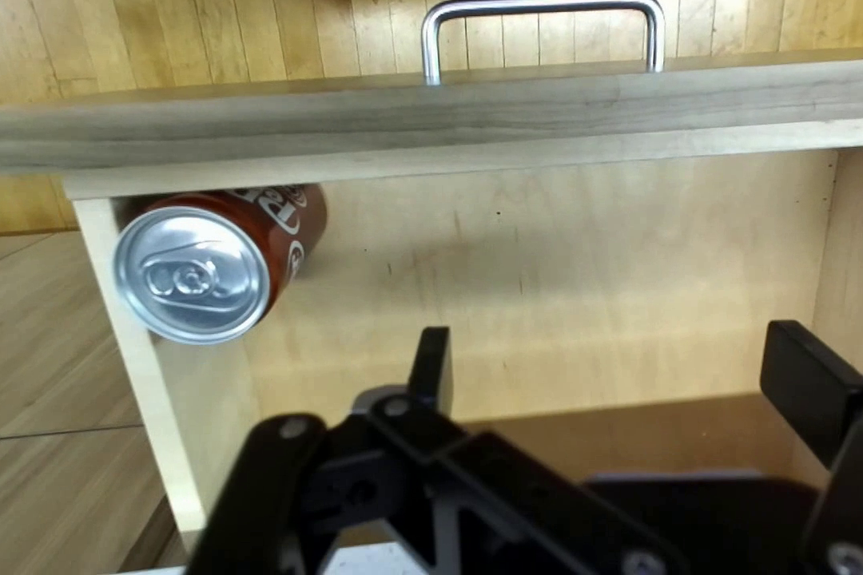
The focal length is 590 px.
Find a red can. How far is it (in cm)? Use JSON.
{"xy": [214, 248], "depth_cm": 21.1}
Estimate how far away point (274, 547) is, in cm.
8.2
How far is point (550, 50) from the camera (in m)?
0.90
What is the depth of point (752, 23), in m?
0.92
